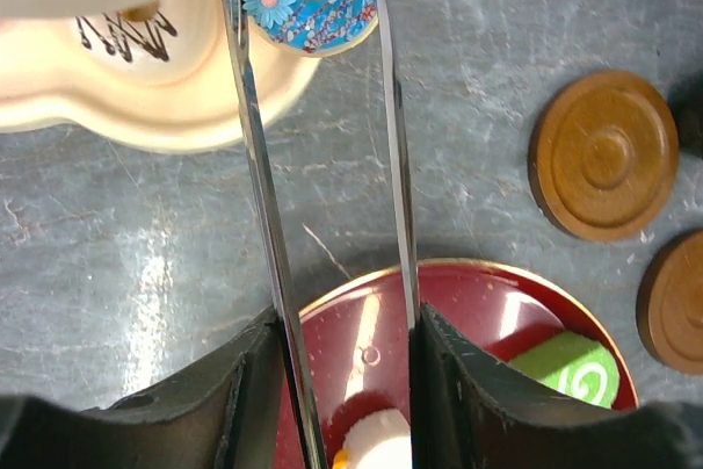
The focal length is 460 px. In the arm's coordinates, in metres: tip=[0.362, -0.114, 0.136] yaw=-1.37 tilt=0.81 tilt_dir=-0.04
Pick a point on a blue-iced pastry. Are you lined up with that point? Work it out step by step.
Blue-iced pastry: pixel (310, 8)
Spot straight below the gripper: (304, 275)
Gap right in the image ≈ -0.006 m
Gap up in the image ≈ 0.117 m
Image right, in the arm's axes = (cos(yaw), sin(yaw)) = (cos(-1.37), sin(-1.37)) = (0.199, -0.980)
Image up, in the arm's axes = (-sin(yaw), cos(yaw)) = (0.980, 0.199)
Move = gap right × image right + gap up × image up = -0.006 × (0.199, -0.980) + 0.117 × (0.980, 0.199) = (0.113, 0.029) m
New position = tip + move = (0.362, -0.114) + (0.113, 0.029) = (0.475, -0.085) m
Length of the move = √(0.113² + 0.029²) = 0.117 m
Lined up (within 0.02 m)? 0.117 ≥ 0.02, so no
